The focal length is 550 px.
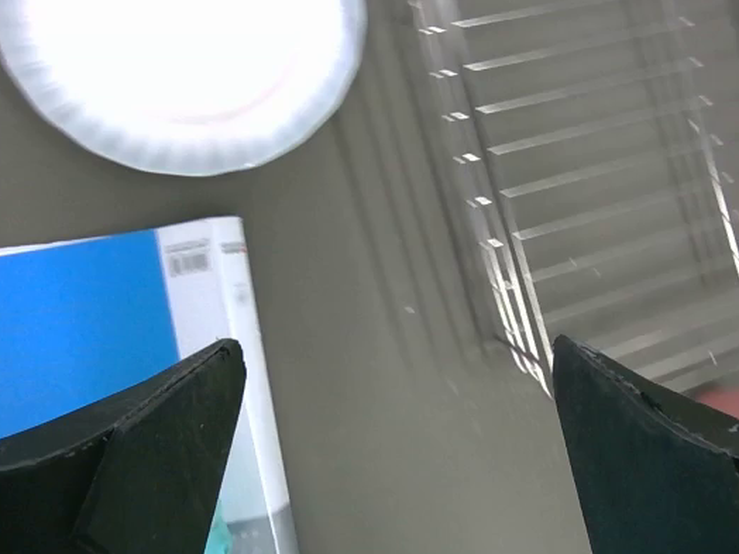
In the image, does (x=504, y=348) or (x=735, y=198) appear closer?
(x=504, y=348)

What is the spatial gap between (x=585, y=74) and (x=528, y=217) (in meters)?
0.122

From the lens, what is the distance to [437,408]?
38.0 cm

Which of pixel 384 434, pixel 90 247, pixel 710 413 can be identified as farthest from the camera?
pixel 384 434

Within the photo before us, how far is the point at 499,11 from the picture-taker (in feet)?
1.314

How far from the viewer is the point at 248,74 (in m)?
0.352

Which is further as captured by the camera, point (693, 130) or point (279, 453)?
point (693, 130)

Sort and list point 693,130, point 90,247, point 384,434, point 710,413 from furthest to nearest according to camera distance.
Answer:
point 693,130, point 384,434, point 90,247, point 710,413

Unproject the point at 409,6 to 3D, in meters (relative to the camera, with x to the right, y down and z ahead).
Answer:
(0.029, -0.192, 0.389)

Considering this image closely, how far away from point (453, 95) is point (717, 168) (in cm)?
22.5

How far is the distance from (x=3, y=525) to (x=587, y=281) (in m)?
0.398

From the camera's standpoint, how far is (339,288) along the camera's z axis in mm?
372

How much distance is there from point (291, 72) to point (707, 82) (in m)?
0.332

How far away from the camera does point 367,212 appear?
37.8 cm

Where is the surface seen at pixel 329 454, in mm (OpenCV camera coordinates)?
(-26, 118, 366)

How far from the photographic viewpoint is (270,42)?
356 millimetres

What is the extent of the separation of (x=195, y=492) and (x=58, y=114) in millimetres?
274

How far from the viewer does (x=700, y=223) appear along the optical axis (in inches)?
16.60

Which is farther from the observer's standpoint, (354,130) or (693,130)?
(693,130)

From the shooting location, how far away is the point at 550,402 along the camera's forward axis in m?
0.394

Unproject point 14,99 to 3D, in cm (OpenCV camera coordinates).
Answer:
(-21.7, -10.9, 34.4)

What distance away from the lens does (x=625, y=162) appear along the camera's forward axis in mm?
413

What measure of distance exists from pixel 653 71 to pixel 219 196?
34.3 centimetres
